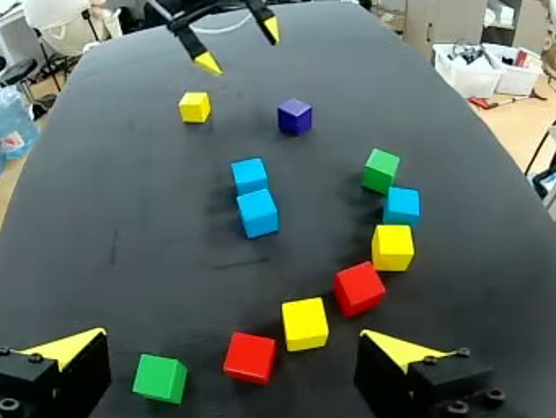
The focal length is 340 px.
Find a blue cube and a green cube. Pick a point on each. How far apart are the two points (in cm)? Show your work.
Blue cube: at (260, 217), depth ≈ 30.4 cm
Green cube: at (158, 374), depth ≈ 22.4 cm
Offset across the image ≈ 13.6 cm
Depth offset = 30.4 − 22.4 = 8.0 cm
Straight-line distance = √(offset across the image² + depth offset²) = √(13.6² + 8.0²) = 15.8 cm
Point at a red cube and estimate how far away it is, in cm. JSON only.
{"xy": [357, 284], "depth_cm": 24.7}
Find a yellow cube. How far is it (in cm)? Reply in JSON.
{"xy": [304, 315], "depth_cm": 23.9}
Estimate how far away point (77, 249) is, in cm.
34.6
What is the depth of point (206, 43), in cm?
62.6
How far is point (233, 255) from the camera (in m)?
0.315
